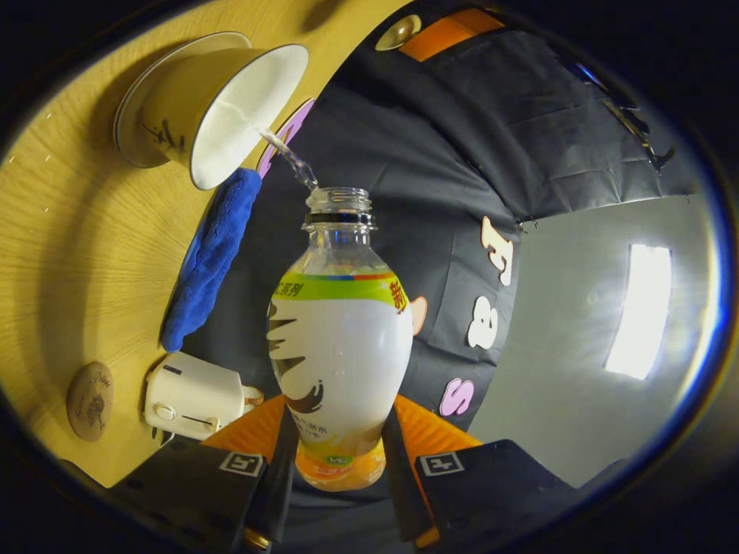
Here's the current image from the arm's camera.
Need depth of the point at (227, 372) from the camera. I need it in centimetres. Roughly 40.9 cm.
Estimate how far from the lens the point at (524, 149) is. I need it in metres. I'd say 0.833 m.
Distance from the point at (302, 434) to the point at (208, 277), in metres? Close to 0.359 m.
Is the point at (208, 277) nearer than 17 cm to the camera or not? No
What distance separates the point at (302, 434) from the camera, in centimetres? About 9.1 cm from the camera.
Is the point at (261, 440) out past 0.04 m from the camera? Yes
